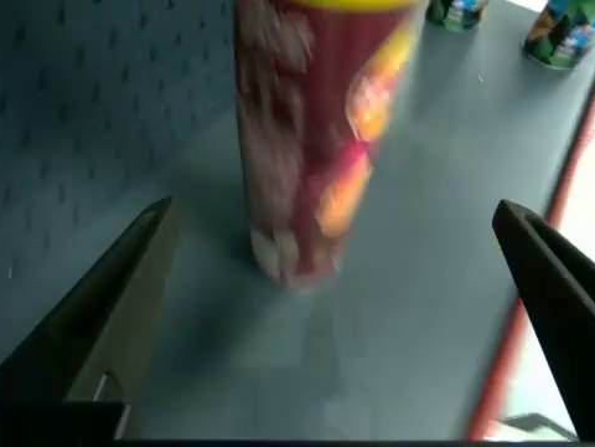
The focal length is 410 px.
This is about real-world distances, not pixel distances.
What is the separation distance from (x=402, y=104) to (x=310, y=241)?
23.0 cm

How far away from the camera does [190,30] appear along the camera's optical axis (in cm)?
31.4

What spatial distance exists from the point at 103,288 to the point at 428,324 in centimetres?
22.8

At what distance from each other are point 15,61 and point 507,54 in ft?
1.574

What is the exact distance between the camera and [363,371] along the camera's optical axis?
0.829 feet

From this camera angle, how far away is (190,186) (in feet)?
1.099

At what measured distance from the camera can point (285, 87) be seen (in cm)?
16.3

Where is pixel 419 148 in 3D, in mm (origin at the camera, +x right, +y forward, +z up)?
(112, 369, 68)

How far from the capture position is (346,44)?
0.144 metres

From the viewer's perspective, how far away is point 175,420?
235 millimetres

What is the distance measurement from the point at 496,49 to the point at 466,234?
288mm

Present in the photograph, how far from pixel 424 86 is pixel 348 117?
0.295 m

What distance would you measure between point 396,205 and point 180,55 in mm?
204

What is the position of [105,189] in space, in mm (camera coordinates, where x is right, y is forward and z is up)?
(-142, 307, 25)

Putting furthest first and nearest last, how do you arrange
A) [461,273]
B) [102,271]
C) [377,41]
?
[461,273] > [377,41] > [102,271]

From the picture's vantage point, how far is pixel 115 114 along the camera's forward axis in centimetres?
28.7

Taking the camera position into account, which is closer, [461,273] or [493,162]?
[461,273]

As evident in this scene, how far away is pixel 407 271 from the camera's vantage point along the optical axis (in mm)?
292

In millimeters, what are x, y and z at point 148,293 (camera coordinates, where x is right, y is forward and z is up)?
(-36, 100, -17)

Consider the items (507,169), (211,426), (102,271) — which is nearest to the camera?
(102,271)

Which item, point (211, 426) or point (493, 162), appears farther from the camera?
point (493, 162)

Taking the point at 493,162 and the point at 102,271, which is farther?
the point at 493,162

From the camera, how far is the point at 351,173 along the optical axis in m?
0.204
